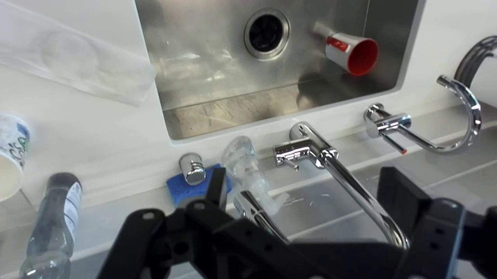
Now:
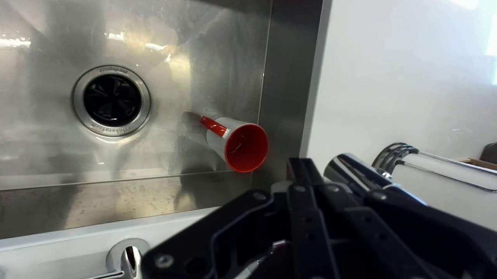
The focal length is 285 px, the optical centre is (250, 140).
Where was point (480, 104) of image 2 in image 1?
out of view
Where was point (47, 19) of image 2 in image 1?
out of view
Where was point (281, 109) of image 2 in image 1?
[387, 21]
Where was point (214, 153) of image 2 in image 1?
[330, 62]
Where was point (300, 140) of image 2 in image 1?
[404, 47]
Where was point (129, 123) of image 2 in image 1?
[275, 48]
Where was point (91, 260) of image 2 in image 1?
[282, 134]
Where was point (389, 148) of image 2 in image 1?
[481, 42]
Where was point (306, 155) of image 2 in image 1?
[410, 59]
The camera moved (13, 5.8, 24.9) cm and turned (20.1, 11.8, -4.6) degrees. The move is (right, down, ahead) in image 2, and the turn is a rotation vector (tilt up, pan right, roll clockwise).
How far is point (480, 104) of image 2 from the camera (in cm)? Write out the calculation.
Same point in image 1: out of view, so can't triangulate
Depth ≈ 79.3 cm
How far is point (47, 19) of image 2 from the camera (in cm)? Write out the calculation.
Same point in image 1: out of view, so can't triangulate
Depth ≈ 40.0 cm
